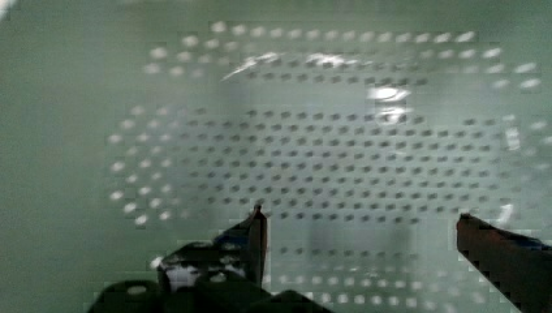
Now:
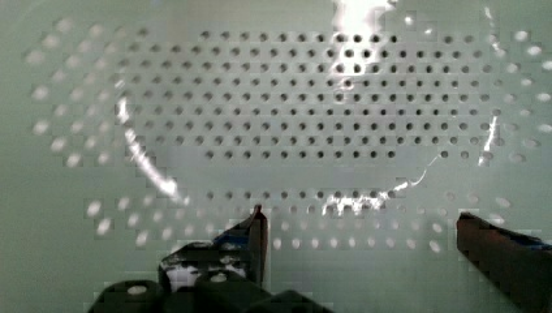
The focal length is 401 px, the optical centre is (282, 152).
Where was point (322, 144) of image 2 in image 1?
out of view
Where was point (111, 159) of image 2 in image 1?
out of view
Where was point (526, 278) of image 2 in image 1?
on the gripper
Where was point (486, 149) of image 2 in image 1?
out of view
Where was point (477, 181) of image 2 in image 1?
out of view
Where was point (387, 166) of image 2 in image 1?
out of view
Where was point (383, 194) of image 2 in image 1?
out of view
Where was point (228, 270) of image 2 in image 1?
on the gripper
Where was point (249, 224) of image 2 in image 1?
on the gripper
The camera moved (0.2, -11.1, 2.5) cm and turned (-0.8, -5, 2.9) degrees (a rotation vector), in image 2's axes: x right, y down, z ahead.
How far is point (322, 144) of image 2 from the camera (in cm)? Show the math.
Match in image 1: out of view, so can't triangulate
Depth by eye: about 18.3 cm
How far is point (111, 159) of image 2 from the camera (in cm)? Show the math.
Match in image 1: out of view, so can't triangulate
Depth by eye: about 18.3 cm
